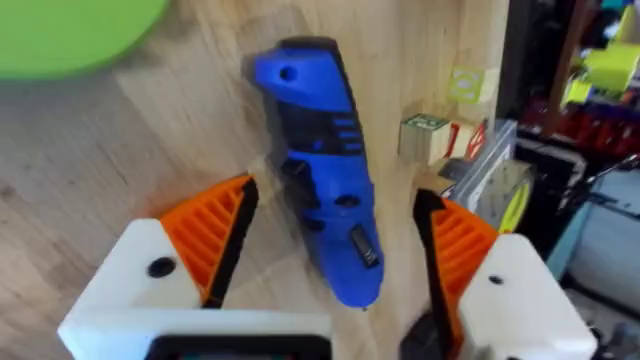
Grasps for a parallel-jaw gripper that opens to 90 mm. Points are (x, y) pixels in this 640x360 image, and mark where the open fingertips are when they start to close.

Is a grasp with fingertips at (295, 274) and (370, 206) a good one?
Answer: Yes

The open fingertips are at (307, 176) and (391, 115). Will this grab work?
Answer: No

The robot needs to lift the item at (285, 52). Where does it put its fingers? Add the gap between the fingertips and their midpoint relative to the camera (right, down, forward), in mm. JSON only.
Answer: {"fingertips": [[280, 248], [371, 176]], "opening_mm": 80, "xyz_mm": [3, 21, 225]}

